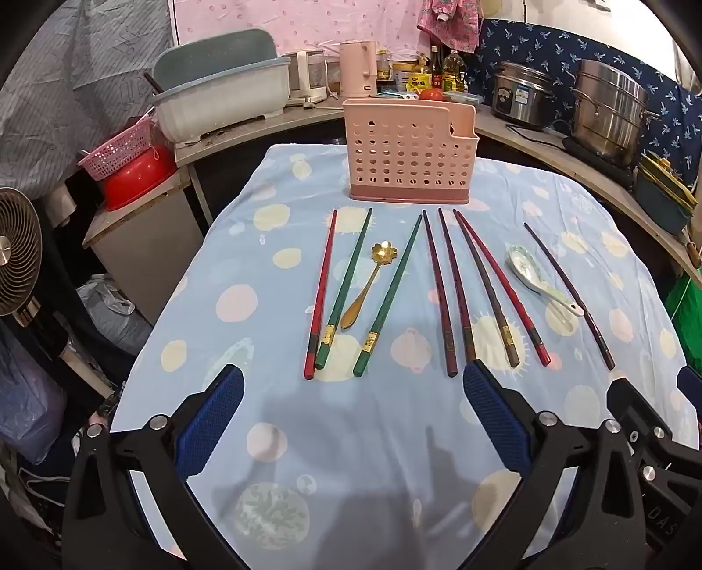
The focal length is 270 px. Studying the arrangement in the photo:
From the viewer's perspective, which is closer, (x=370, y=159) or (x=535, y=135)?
(x=370, y=159)

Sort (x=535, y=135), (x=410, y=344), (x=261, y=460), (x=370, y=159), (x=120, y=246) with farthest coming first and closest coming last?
(x=535, y=135), (x=120, y=246), (x=370, y=159), (x=410, y=344), (x=261, y=460)

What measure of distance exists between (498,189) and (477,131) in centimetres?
42.5

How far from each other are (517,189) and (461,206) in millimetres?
151

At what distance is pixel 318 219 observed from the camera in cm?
35.1

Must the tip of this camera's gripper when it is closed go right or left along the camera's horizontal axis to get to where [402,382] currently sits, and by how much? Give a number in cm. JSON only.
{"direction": "right", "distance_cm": 3.9}

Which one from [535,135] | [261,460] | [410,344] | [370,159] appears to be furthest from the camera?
[535,135]

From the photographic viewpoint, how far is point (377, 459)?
0.154 metres

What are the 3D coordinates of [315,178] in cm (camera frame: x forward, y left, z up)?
(44.1, 6.3, 18.5)

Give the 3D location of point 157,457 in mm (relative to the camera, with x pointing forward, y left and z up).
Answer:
(46, 51, -46)

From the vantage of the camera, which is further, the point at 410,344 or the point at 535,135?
the point at 535,135

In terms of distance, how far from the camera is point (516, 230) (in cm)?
32.2

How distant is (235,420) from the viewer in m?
0.172

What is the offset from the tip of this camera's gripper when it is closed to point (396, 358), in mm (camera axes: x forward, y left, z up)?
(81, -37, -25)

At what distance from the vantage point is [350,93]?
866 millimetres

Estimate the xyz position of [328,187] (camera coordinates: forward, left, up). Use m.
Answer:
(0.417, 0.037, 0.157)

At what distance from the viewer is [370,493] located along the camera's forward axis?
0.137 m

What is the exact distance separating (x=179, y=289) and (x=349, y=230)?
22.4 cm

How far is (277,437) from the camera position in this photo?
16.5cm

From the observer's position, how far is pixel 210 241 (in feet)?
1.107

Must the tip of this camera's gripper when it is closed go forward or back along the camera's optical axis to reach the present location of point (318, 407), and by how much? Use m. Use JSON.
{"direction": "forward", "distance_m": 0.053}

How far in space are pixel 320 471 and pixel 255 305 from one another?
6.54 inches

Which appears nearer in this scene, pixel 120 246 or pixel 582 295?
pixel 582 295

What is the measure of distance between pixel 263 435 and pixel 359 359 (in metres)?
0.095

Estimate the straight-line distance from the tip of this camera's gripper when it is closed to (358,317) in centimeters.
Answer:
11.3

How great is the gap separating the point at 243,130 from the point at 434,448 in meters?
0.747

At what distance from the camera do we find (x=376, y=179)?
36.5 cm
